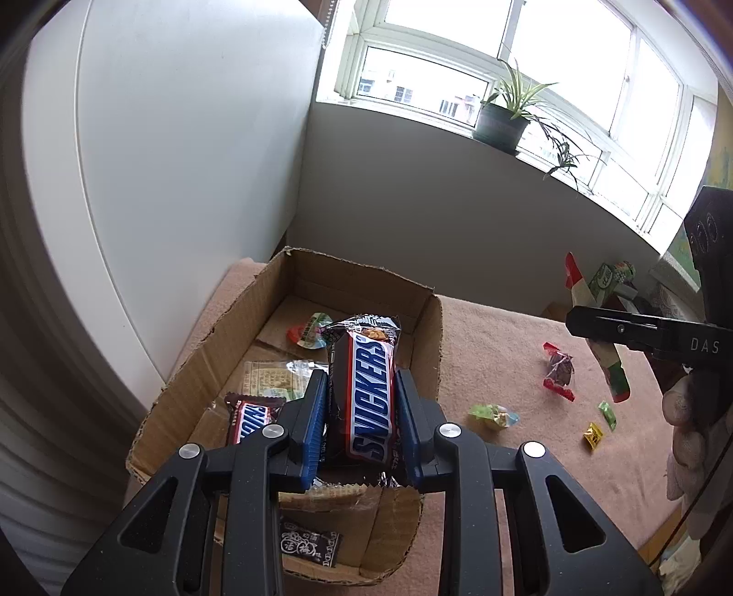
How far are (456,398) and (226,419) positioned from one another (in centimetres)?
21.5

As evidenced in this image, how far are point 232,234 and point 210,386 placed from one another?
22.4 centimetres

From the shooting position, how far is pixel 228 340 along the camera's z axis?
0.702ft

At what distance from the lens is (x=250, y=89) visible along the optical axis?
0.25 metres

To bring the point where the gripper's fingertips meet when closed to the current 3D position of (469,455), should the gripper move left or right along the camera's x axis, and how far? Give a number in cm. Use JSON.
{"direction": "right", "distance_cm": 2.9}

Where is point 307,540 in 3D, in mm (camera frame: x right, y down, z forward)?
(-35, 152, 131)

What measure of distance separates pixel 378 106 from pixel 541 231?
93.5 centimetres

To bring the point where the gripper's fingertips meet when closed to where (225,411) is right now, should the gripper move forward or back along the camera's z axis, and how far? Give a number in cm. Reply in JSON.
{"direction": "forward", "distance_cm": 6.8}

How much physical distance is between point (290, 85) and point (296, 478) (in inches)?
21.46

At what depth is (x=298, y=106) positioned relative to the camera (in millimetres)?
467

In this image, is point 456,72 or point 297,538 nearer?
point 297,538

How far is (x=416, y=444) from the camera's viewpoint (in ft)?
0.24

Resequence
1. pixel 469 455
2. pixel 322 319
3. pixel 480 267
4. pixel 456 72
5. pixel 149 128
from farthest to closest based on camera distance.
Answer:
pixel 456 72 → pixel 480 267 → pixel 322 319 → pixel 149 128 → pixel 469 455

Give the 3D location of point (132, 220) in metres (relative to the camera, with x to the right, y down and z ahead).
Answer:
(-0.157, -0.057, 0.138)

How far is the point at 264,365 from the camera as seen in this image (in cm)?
19.4

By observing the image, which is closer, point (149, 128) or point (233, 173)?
point (149, 128)

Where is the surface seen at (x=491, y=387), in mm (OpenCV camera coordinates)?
(144, 92, 278)

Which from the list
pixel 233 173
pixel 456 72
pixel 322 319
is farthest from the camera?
pixel 456 72

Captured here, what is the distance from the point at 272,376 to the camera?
0.19 metres

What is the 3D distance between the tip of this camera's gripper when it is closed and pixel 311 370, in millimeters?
82

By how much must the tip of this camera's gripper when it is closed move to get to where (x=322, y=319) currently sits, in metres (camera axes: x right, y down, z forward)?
(-0.037, -0.020, 0.135)

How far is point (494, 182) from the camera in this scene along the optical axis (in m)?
0.66

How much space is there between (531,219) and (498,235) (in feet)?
0.41

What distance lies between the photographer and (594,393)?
0.29 m

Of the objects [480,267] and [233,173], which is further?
[480,267]

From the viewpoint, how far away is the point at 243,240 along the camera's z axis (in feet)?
1.27

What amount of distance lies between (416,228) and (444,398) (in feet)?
1.97
